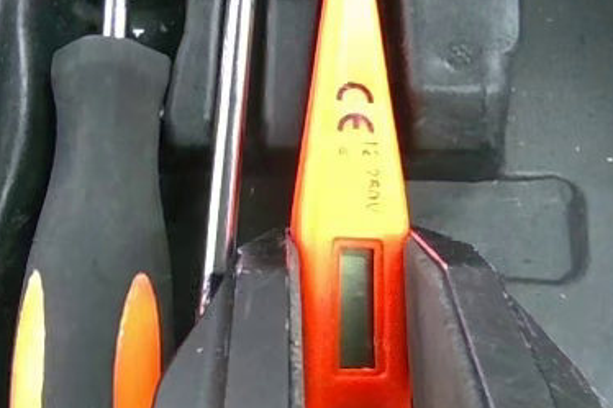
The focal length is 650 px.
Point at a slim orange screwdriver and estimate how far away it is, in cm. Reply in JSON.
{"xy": [351, 207], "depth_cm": 9.4}
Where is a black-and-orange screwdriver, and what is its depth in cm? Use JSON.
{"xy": [92, 344], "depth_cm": 9.4}
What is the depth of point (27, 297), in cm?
9.7
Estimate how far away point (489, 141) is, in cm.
10.2
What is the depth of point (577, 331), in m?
0.113
